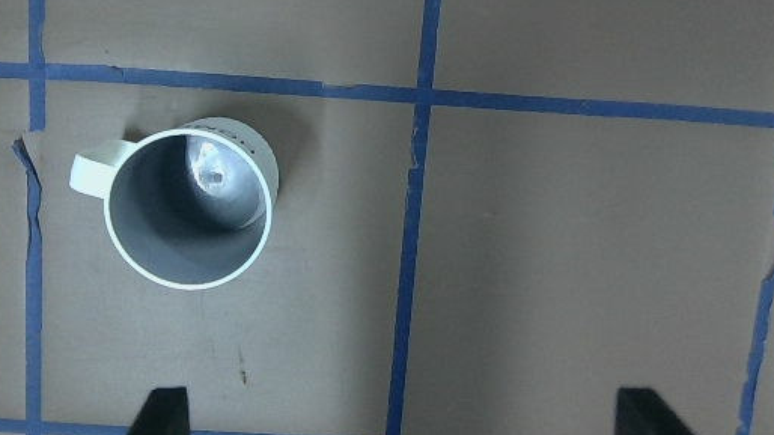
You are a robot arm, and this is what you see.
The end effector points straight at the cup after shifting 0.114 m left and 0.001 m up.
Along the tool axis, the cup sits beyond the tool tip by 0.284 m.
